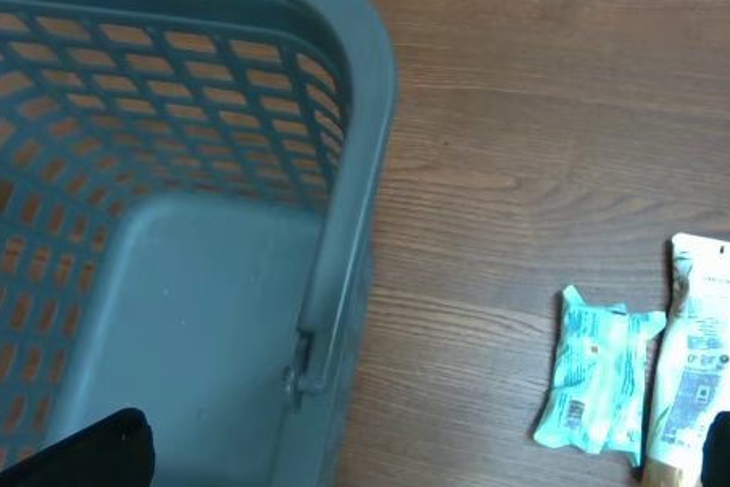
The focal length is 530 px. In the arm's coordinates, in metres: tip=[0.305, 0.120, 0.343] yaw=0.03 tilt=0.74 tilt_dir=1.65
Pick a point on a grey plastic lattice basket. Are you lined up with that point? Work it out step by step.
Grey plastic lattice basket: at (149, 102)
Where the gripper would land, going straight down: (437, 413)
Offset right in the image: about -0.176 m
Offset up in the image: about 0.183 m
Image right, in the arm's axes = (cos(yaw), sin(yaw)) = (cos(0.03), sin(0.03)) = (1.000, 0.030)
Image up, in the arm's axes = (-sin(yaw), cos(yaw)) = (-0.030, 1.000)
Move = offset right * image right + offset up * image up = -0.176 * (1.000, 0.030) + 0.183 * (-0.030, 1.000) = (-0.181, 0.178) m
Goal = tip + move = (0.305, 0.120) + (-0.181, 0.178) = (0.124, 0.298) m
Length of the move = sqrt((-0.181)^2 + 0.178^2) = 0.254 m
Lined up (within 0.02 m)? 0.254 >= 0.02, so no
